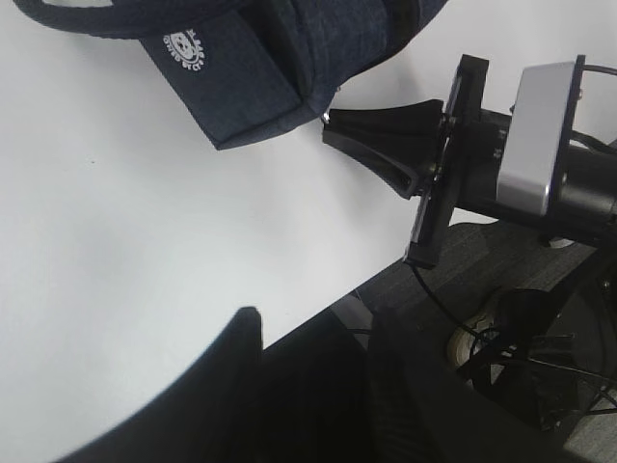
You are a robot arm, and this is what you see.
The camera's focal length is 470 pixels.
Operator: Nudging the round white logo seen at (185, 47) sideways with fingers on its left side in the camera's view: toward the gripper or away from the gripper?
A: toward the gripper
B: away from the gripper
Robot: A
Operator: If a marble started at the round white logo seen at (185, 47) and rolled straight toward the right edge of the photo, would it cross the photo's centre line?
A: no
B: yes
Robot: B
